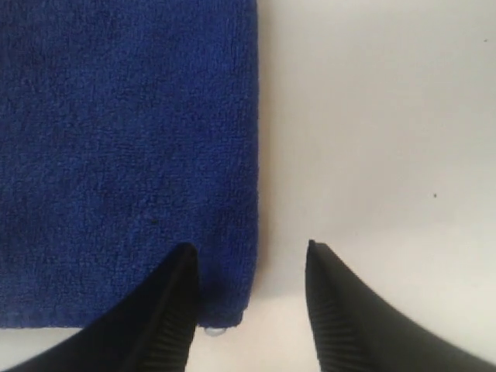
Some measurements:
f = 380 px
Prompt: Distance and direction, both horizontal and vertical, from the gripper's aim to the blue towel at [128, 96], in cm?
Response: 4.1 to the left, 4.9 up

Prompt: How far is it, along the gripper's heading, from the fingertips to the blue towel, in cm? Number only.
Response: 2.8

